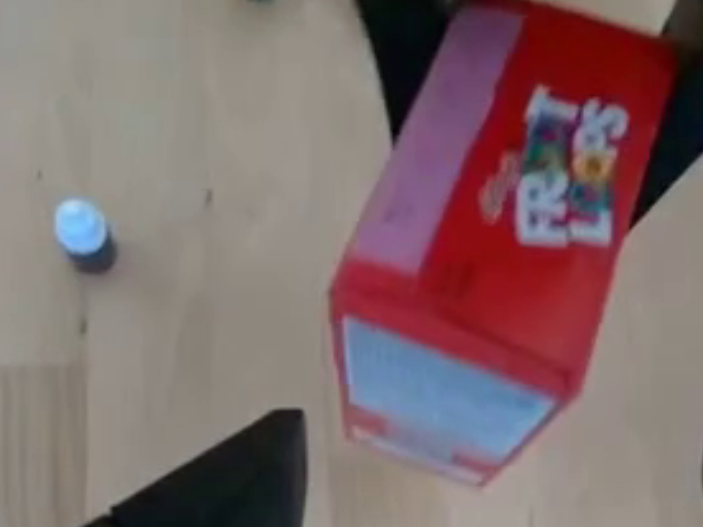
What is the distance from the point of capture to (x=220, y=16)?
40.0 cm

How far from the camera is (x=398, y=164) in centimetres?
13.8

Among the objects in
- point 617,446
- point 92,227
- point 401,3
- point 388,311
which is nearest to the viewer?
point 388,311

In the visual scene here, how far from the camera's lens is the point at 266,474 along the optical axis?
0.283 feet

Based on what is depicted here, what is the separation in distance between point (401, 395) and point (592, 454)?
0.219 m

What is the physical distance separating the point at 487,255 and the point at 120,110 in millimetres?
283

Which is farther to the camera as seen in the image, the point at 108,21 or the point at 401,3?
the point at 108,21

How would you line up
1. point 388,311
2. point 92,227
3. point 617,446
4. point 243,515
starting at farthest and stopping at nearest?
point 617,446
point 92,227
point 388,311
point 243,515

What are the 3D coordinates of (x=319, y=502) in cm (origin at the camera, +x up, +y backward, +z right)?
(-9.7, -33.2, -1.2)

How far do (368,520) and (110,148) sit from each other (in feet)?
0.631

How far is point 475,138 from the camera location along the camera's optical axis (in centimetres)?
13.9

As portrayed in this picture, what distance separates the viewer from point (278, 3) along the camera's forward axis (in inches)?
15.99

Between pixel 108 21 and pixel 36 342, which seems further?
pixel 108 21

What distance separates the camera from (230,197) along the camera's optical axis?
37.1 cm

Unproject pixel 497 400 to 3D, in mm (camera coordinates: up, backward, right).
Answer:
(-24, -141, 26)

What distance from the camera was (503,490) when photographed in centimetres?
34.2

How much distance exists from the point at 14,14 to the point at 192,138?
0.096m

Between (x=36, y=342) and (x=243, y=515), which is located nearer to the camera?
(x=243, y=515)

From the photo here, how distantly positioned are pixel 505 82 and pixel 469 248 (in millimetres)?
32

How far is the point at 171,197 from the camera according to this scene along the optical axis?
36.8 centimetres

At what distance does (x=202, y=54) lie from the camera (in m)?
0.392

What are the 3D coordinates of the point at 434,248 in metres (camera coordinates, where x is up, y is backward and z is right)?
(0.002, -0.132, 0.013)
